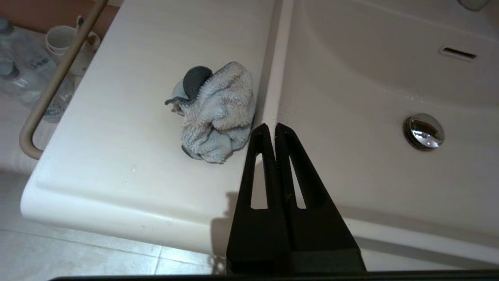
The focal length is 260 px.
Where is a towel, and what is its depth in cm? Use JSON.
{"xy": [216, 113], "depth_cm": 24.6}
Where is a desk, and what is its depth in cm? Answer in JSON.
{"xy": [129, 59], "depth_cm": 33.5}
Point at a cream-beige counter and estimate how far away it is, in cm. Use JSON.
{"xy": [129, 116], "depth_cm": 30.4}
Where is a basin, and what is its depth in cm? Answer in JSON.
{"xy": [351, 97], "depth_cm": 42.0}
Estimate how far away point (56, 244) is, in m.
1.063
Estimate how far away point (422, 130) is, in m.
0.417
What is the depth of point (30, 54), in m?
0.639
